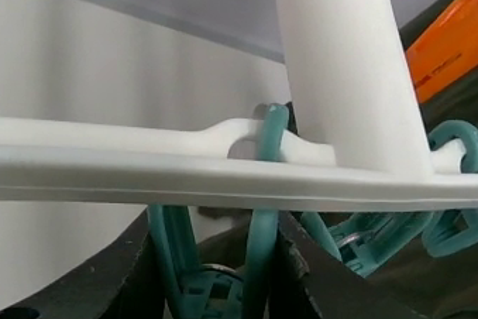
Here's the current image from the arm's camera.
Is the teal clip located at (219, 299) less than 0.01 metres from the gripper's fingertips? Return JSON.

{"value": false}

